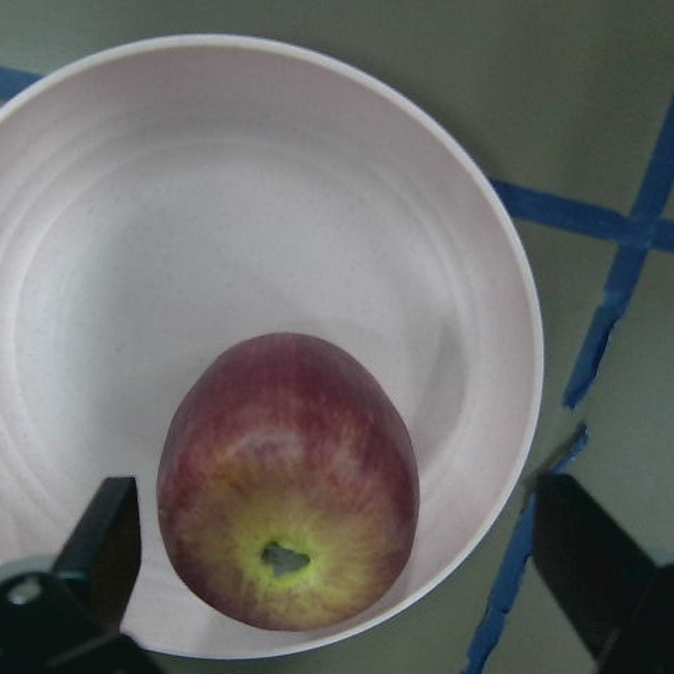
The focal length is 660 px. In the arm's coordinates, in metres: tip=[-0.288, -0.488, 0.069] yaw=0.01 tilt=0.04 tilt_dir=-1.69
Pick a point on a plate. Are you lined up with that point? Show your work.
Plate: at (186, 195)
Spot straight below the gripper: (334, 494)
Gap right in the picture ≈ -0.043 m
Gap up in the picture ≈ 0.069 m
Picture right, in the arm's axes = (cos(yaw), sin(yaw)) = (cos(0.01), sin(0.01)) = (1.000, 0.010)
Picture up, in the arm's axes = (-sin(yaw), cos(yaw)) = (-0.010, 1.000)
Move = gap right × picture right + gap up × picture up = -0.043 × (1.000, 0.010) + 0.069 × (-0.010, 1.000) = (-0.044, 0.069) m
New position = tip + move = (-0.288, -0.488) + (-0.044, 0.069) = (-0.332, -0.419) m
Distance to move = √((-0.044)² + 0.069²) = 0.082 m
Lined up (within 0.02 m)? 0.082 ≥ 0.02, so no
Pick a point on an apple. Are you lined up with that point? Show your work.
Apple: at (289, 476)
Spot straight below the gripper: (334, 494)
Gap right in the picture ≈ -0.011 m
Gap up in the picture ≈ 0.005 m
Picture right, in the arm's axes = (cos(yaw), sin(yaw)) = (cos(0.01), sin(0.01)) = (1.000, 0.010)
Picture up, in the arm's axes = (-sin(yaw), cos(yaw)) = (-0.010, 1.000)
Move = gap right × picture right + gap up × picture up = -0.011 × (1.000, 0.010) + 0.005 × (-0.010, 1.000) = (-0.011, 0.005) m
New position = tip + move = (-0.288, -0.488) + (-0.011, 0.005) = (-0.299, -0.483) m
Distance to move = √((-0.011)² + 0.005²) = 0.012 m
Lined up (within 0.02 m)? 0.012 < 0.02, so yes
